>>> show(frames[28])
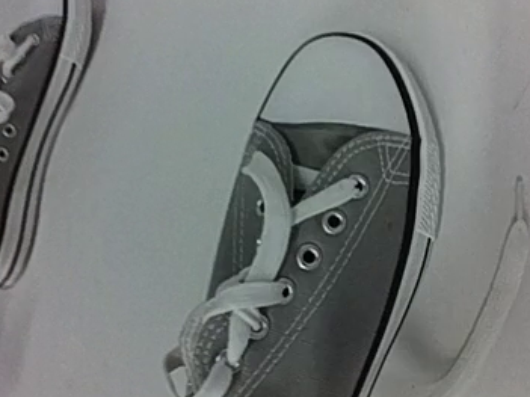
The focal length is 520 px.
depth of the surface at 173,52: 13.3 in
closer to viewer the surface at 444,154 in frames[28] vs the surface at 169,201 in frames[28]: the surface at 444,154 in frames[28]
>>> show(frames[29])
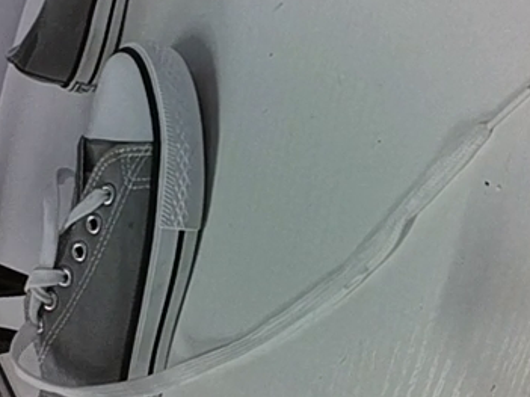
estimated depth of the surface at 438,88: 6.4 in
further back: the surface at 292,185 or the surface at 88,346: the surface at 88,346
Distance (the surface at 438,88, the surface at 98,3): 11.1 in
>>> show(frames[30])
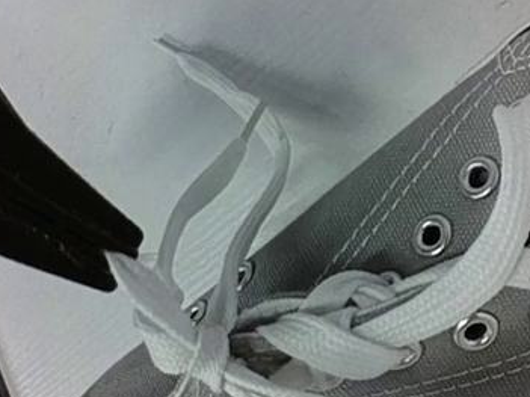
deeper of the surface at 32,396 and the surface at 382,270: the surface at 32,396
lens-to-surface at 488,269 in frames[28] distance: 8.1 in
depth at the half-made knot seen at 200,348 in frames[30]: 3.7 in
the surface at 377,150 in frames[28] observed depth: 8.0 in
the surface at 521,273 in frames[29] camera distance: 5.3 in
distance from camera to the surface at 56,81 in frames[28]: 13.8 in
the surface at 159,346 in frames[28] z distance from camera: 10.4 in
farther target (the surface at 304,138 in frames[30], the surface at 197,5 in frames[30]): the surface at 197,5 in frames[30]
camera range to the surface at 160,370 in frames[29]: 10.2 in
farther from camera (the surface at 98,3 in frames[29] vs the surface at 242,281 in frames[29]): the surface at 98,3 in frames[29]
